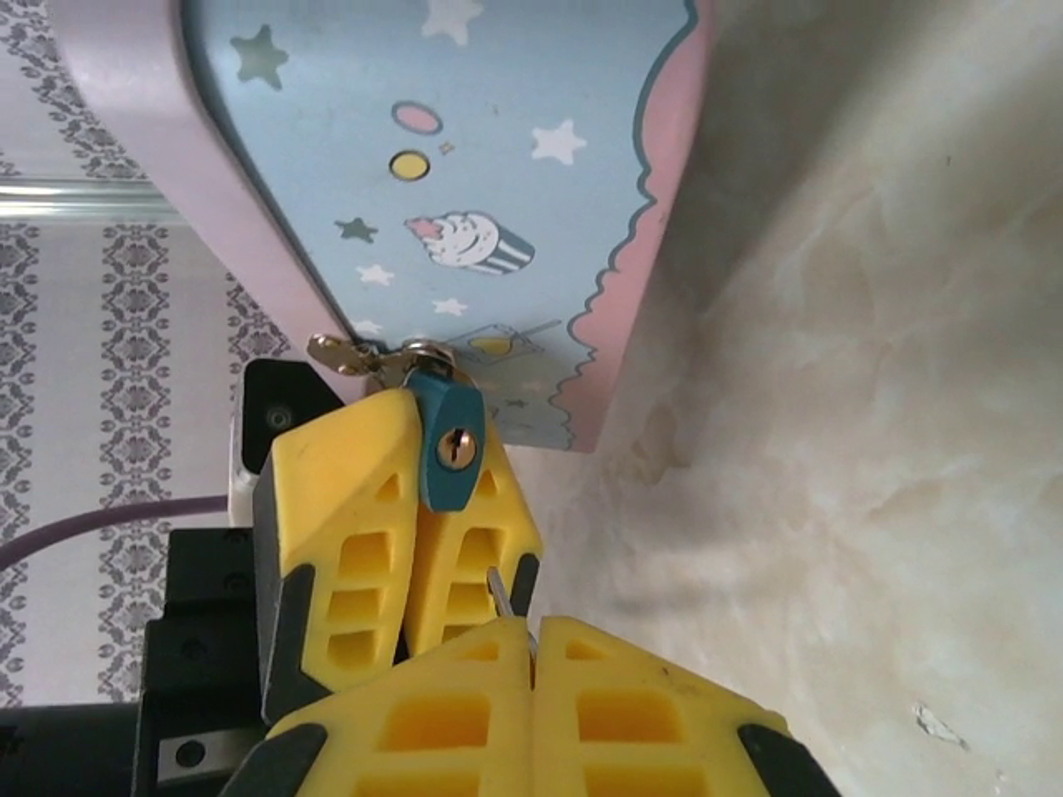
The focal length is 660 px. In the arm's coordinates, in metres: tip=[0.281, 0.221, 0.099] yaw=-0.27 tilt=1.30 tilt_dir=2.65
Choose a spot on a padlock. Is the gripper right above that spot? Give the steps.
Padlock: at (445, 440)
Spot straight below the gripper: (1011, 566)
Gap right in the picture ~ -0.040 m
Gap up in the picture ~ 0.020 m
Picture right, in the arm's axes = (cos(yaw), sin(yaw)) = (cos(-0.27), sin(-0.27)) = (0.964, -0.267)
Picture up, in the arm's axes = (-sin(yaw), cos(yaw)) = (0.267, 0.964)
Move = gap right * picture right + gap up * picture up = -0.040 * (0.964, -0.267) + 0.020 * (0.267, 0.964) = (-0.033, 0.030) m
Target = tip + move = (0.281, 0.221) + (-0.033, 0.030) = (0.248, 0.251) m
Length of the move = sqrt((-0.033)**2 + 0.030**2) = 0.045 m
Lined up (within 0.02 m)? 0.045 >= 0.02, so no
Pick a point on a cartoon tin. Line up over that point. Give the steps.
Cartoon tin: at (482, 183)
Spot straight below the gripper: (1011, 566)
Gap right in the picture ~ -0.012 m
Gap up in the picture ~ 0.064 m
Picture right, in the arm's axes = (cos(yaw), sin(yaw)) = (cos(-0.27), sin(-0.27)) = (0.964, -0.267)
Picture up, in the arm's axes = (-sin(yaw), cos(yaw)) = (0.267, 0.964)
Move = gap right * picture right + gap up * picture up = -0.012 * (0.964, -0.267) + 0.064 * (0.267, 0.964) = (0.006, 0.065) m
Target = tip + move = (0.281, 0.221) + (0.006, 0.065) = (0.287, 0.286) m
Length of the move = sqrt(0.006**2 + 0.065**2) = 0.065 m
Lined up already (within 0.02 m)? 0.065 >= 0.02, so no
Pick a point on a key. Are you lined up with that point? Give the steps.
Key: at (497, 588)
Spot straight below the gripper: (1011, 566)
Gap right in the picture ~ -0.047 m
Gap up in the picture ~ -0.016 m
Picture right, in the arm's axes = (cos(yaw), sin(yaw)) = (cos(-0.27), sin(-0.27)) = (0.964, -0.267)
Picture up, in the arm's axes = (-sin(yaw), cos(yaw)) = (0.267, 0.964)
Move = gap right * picture right + gap up * picture up = -0.047 * (0.964, -0.267) + (-0.016) * (0.267, 0.964) = (-0.050, -0.003) m
Target = tip + move = (0.281, 0.221) + (-0.050, -0.003) = (0.231, 0.218) m
Length of the move = sqrt((-0.050)**2 + (-0.003)**2) = 0.050 m
Lined up (within 0.02 m)? 0.050 >= 0.02, so no
